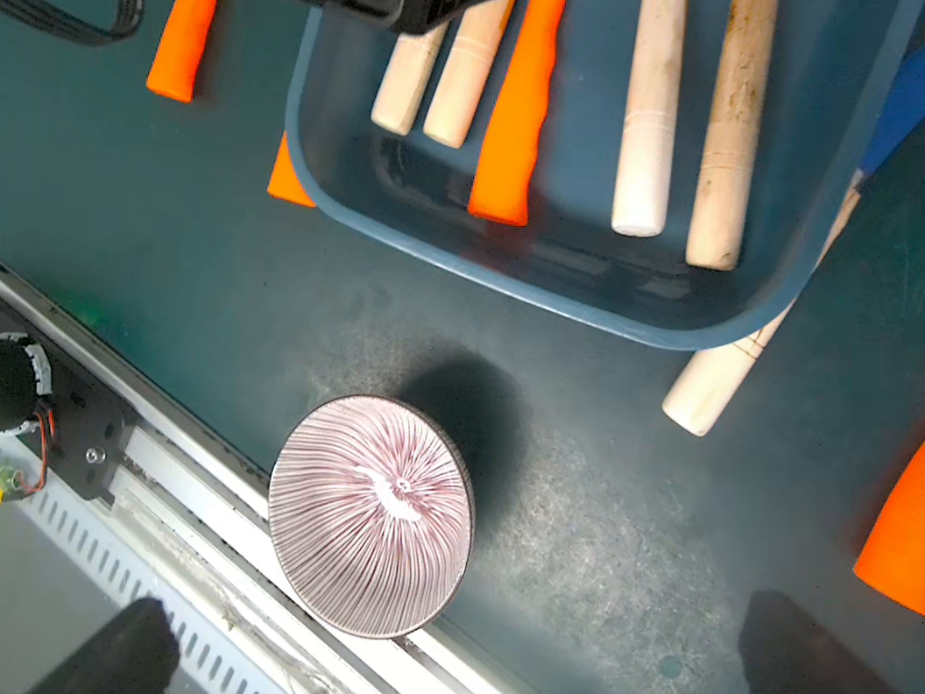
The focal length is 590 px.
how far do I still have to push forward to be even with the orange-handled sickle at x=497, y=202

24.0cm.

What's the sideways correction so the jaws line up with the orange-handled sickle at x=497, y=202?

2.9cm to the right.

